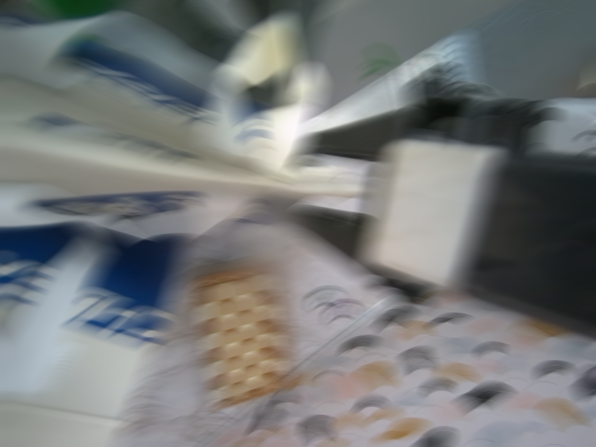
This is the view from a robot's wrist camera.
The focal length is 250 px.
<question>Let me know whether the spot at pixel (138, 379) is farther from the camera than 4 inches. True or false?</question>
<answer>true</answer>
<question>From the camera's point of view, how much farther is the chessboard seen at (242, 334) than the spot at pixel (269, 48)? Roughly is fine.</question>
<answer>13 inches farther.</answer>
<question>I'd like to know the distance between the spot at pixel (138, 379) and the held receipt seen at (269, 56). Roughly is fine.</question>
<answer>It's about 8 inches.</answer>
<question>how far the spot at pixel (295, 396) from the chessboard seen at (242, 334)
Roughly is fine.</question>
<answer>10 inches</answer>
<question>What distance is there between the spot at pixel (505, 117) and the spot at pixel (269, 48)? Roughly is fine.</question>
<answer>Around 15 inches, point to point.</answer>
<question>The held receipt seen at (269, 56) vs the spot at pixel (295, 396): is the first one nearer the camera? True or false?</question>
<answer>true</answer>
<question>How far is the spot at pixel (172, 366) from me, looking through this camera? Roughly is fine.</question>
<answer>16 inches.</answer>
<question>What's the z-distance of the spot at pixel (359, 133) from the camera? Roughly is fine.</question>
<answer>Around 5 inches.</answer>
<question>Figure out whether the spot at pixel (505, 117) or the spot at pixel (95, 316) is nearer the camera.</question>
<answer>The spot at pixel (95, 316) is nearer the lens.</answer>
